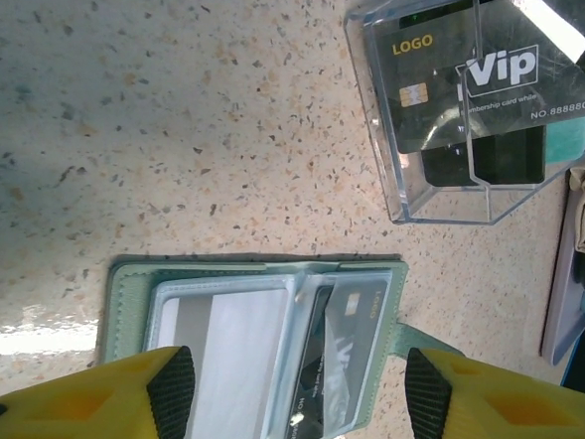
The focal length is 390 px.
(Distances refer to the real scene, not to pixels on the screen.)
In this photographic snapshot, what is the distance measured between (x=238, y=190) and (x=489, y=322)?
28.9cm

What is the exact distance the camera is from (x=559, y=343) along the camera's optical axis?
489 millimetres

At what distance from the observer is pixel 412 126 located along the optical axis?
175 millimetres

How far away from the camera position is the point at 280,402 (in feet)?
0.579

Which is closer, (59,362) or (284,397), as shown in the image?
(59,362)

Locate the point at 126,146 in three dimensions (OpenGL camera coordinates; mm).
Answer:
(-50, 22, -117)

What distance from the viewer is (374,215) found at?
199 mm

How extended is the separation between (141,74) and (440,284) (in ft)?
0.738

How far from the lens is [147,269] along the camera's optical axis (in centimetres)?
12.9

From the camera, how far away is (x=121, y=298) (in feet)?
0.412

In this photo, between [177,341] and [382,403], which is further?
[382,403]

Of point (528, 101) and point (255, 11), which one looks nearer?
point (255, 11)

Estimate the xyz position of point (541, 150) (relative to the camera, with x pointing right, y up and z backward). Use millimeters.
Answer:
(112, 31, -172)

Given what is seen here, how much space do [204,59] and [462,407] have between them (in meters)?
0.118

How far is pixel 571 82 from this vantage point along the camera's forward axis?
0.152 m

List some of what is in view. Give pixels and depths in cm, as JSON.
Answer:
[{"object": "card holder", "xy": [254, 271], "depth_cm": 15.6}]

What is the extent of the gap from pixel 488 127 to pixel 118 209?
0.499ft

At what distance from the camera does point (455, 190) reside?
239mm
